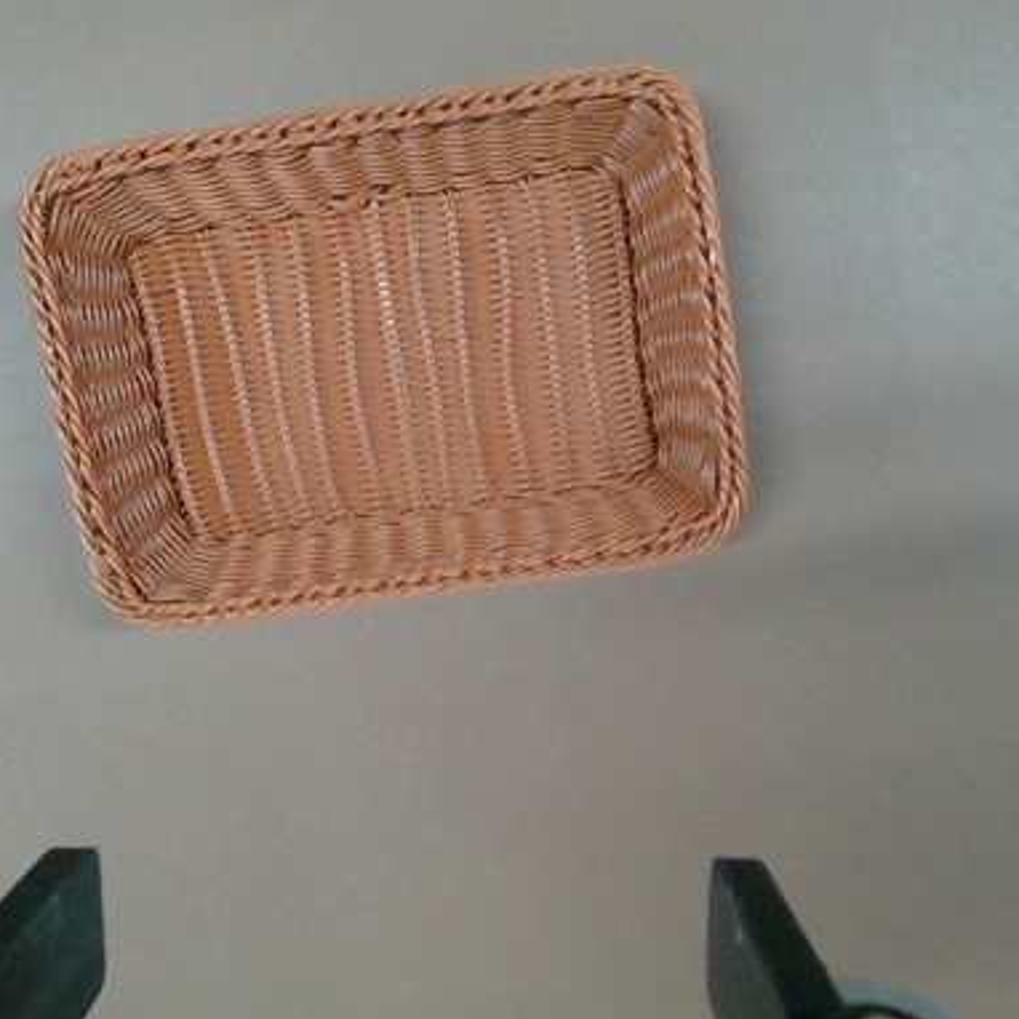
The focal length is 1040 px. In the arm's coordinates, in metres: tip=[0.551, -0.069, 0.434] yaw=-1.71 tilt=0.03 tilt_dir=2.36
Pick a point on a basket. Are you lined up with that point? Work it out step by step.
Basket: pixel (385, 350)
Spot straight below the gripper: (466, 560)
Offset right in the image ≈ -0.044 m
Offset up in the image ≈ 0.112 m
Image right, in the arm's axes = (cos(yaw), sin(yaw)) = (cos(-1.71), sin(-1.71)) = (-0.139, -0.990)
Image up, in the arm's axes = (-sin(yaw), cos(yaw)) = (0.990, -0.139)
Move = offset right * image right + offset up * image up = -0.044 * (-0.139, -0.990) + 0.112 * (0.990, -0.139) = (0.117, 0.028) m
New position = tip + move = (0.551, -0.069) + (0.117, 0.028) = (0.668, -0.041) m
Distance to move = sqrt(0.117^2 + 0.028^2) = 0.120 m
Lined up (within 0.02 m)? 0.120 >= 0.02, so no
